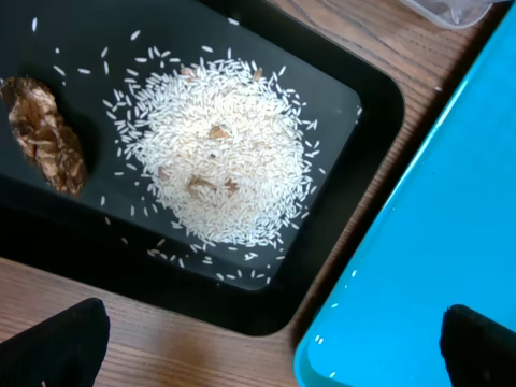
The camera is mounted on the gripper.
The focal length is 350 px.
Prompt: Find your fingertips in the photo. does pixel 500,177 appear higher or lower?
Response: In the photo, pixel 500,177 appears higher than the fingertips.

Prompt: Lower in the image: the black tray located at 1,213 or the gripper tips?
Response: The gripper tips are lower in the image.

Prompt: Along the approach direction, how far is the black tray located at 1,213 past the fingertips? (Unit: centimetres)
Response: Roughly 11.8 centimetres.

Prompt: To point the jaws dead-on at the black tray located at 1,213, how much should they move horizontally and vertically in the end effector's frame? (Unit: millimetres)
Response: It's 172 millimetres left and 34 millimetres down in the gripper's frame.

